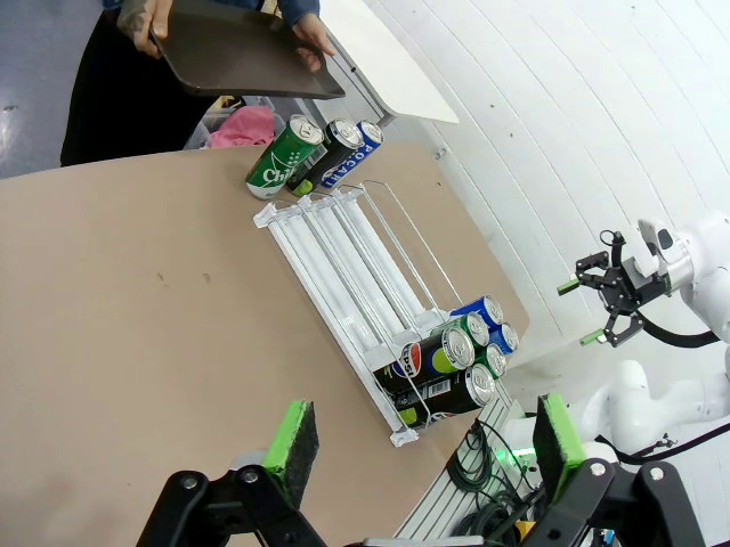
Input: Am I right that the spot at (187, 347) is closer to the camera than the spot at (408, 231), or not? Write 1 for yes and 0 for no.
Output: 1
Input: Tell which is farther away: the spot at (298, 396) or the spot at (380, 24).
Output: The spot at (380, 24).
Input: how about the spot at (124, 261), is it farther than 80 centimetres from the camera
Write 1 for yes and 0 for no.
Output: 0
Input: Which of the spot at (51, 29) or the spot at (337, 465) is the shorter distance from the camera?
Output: The spot at (337, 465).
